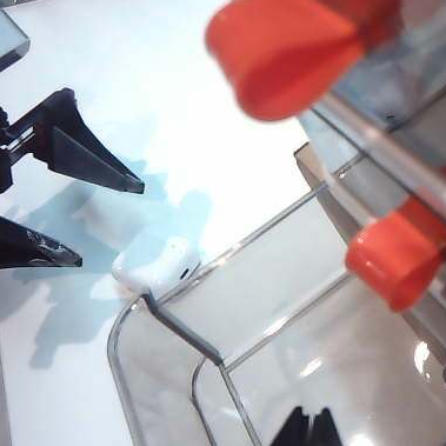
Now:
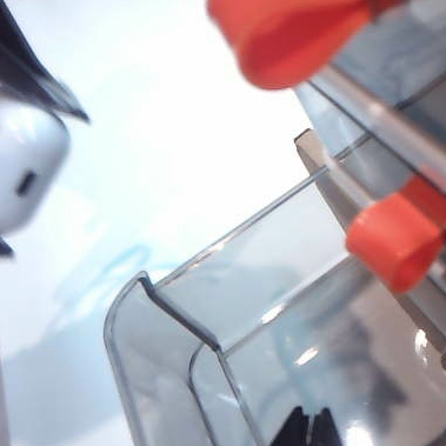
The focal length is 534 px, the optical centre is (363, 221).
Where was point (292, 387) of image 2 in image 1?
[294, 397]
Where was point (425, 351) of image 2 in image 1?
[427, 365]
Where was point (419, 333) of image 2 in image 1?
[421, 346]
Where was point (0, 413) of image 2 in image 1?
[2, 427]
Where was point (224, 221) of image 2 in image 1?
[226, 234]
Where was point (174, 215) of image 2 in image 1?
[176, 228]
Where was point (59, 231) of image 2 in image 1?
hidden
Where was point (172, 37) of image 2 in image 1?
[173, 50]
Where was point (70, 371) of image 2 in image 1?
[72, 384]
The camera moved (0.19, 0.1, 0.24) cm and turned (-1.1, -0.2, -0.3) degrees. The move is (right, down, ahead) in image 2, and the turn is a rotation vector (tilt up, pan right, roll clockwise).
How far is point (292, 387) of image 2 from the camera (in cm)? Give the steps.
Same point in image 1: (294, 397)
Lens distortion: small
With the camera's turn undone = (294, 397) rotated by (1.1, 0.2, 0.3) degrees = (295, 385)
Disparity in x = 295 - 292 = 3 px, too small to triangulate
Depth ≈ 28.1 cm
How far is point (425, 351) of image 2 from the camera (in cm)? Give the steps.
Same point in image 1: (427, 365)
Lens distortion: small
With the camera's turn undone = (427, 365) rotated by (1.1, 0.2, 0.3) degrees = (428, 354)
Disparity in x = 428 - 425 = 3 px, too small to triangulate
Depth ≈ 27.0 cm
